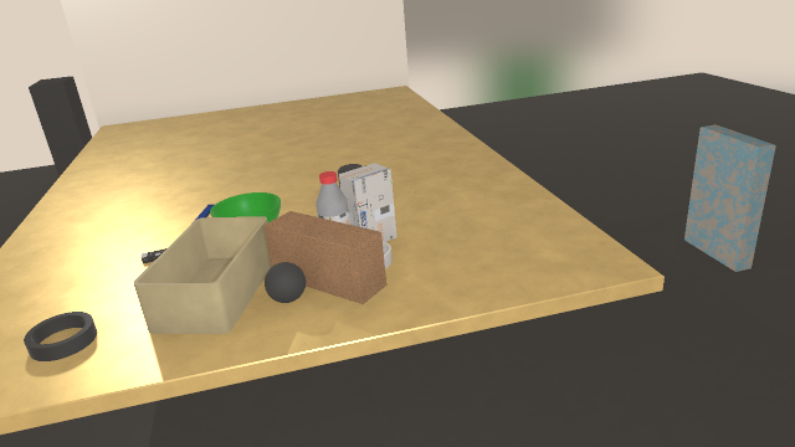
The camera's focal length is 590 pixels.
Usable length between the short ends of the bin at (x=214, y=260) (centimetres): 23
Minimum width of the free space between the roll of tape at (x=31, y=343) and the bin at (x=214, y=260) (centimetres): 8
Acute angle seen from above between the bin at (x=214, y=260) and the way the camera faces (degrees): 9
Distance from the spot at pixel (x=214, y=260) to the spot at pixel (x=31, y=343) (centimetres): 33
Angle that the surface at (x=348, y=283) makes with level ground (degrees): 90
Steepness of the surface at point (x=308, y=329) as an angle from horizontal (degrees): 0
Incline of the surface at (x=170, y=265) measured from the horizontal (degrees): 90
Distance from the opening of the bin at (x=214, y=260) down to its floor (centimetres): 8
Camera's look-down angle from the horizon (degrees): 25
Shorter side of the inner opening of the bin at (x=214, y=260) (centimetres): 13
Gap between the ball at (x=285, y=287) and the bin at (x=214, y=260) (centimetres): 3
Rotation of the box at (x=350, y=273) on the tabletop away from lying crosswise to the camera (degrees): 34
